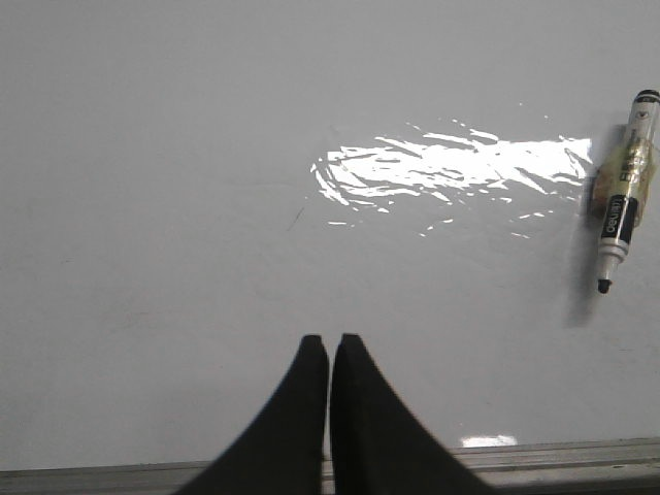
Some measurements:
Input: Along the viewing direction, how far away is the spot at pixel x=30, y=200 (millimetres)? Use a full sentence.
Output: The spot at pixel x=30, y=200 lies at roughly 290 mm from the camera.
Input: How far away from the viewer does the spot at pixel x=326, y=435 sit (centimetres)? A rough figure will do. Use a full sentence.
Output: The estimated depth of the spot at pixel x=326, y=435 from the camera is 19 cm.
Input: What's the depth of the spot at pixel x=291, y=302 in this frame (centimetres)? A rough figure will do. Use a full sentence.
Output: From the viewpoint of this photo, the spot at pixel x=291, y=302 is 28 cm away.
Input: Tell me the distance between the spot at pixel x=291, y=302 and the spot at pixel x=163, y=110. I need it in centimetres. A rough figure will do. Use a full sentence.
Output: The straight-line distance between the spot at pixel x=291, y=302 and the spot at pixel x=163, y=110 is 15 cm.
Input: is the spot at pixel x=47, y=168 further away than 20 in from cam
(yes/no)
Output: no
